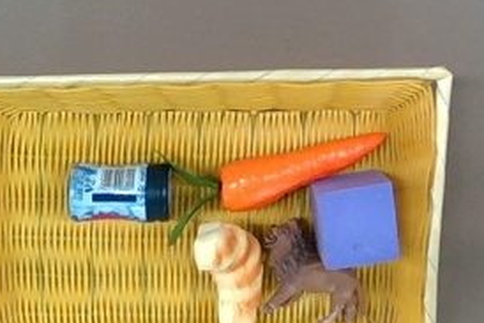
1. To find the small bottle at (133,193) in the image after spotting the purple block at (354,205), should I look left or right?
Left.
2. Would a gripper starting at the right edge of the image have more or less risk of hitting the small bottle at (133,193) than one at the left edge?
Less.
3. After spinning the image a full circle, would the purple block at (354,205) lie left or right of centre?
Right.
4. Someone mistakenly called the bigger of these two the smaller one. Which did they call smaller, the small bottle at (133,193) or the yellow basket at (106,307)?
The yellow basket.
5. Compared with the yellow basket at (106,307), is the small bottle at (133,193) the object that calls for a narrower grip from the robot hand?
Yes.
